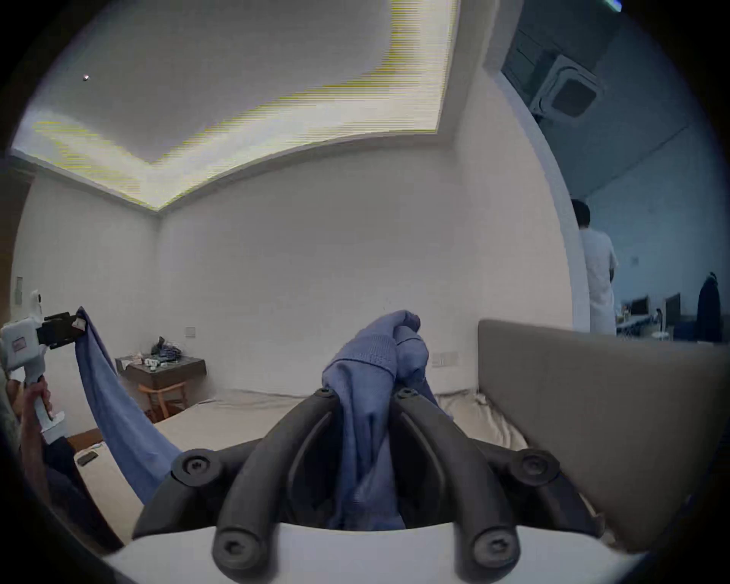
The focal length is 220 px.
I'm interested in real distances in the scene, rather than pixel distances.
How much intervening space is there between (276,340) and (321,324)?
383 millimetres

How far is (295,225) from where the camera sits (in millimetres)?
1541

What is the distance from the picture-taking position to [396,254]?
4.735ft

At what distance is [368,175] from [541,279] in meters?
1.35

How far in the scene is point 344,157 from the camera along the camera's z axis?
1527 mm

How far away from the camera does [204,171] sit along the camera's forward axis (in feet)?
5.08

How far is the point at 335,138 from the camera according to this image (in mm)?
1376

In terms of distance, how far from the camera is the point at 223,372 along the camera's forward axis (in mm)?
1559

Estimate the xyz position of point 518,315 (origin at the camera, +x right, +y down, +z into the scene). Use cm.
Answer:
(76.7, 11.5, 90.0)

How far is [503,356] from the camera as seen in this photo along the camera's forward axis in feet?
3.08

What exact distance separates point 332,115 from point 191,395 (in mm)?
2861

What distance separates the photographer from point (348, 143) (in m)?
1.40

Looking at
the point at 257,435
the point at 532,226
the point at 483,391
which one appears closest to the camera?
the point at 532,226

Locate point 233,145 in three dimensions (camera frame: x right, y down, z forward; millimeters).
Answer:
(-1126, -1260, 1353)

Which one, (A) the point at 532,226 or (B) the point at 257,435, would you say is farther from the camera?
(B) the point at 257,435

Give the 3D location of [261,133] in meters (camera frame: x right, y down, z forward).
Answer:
(-0.824, -1.268, 1.293)

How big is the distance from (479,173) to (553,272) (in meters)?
0.83

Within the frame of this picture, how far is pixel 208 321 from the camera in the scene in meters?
1.60

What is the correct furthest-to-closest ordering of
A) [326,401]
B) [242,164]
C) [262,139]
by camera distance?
[242,164]
[262,139]
[326,401]

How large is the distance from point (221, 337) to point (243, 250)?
76.5 cm

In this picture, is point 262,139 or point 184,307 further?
point 184,307

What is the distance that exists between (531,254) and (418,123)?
1260 millimetres

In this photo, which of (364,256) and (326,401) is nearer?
(326,401)
